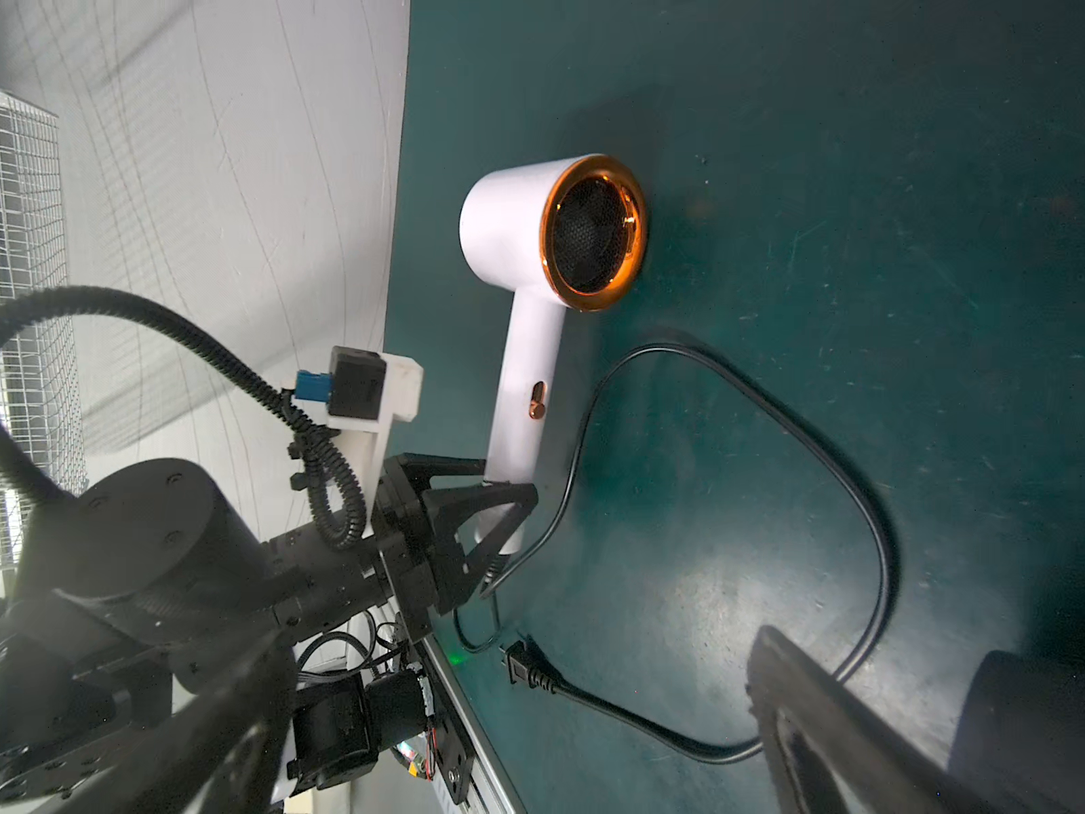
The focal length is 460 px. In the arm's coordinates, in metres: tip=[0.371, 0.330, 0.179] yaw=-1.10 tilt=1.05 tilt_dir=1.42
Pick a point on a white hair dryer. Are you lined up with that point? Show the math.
White hair dryer: pixel (553, 222)
Going straight down, the gripper lands at: (847, 546)
Error right in the image ≈ -0.094 m
Error up in the image ≈ 0.142 m
Image right, in the arm's axes = (cos(yaw), sin(yaw)) = (cos(-1.10), sin(-1.10)) = (0.454, -0.891)
Image up, in the arm's axes = (-sin(yaw), cos(yaw)) = (0.891, 0.454)
Move = error right × image right + error up × image up = -0.094 × (0.454, -0.891) + 0.142 × (0.891, 0.454) = (0.084, 0.148) m
Goal = tip + move = (0.371, 0.330) + (0.084, 0.148) = (0.455, 0.478) m
Length of the move = √(0.084² + 0.148²) = 0.170 m
Lined up (within 0.02 m)? 0.170 ≥ 0.02, so no
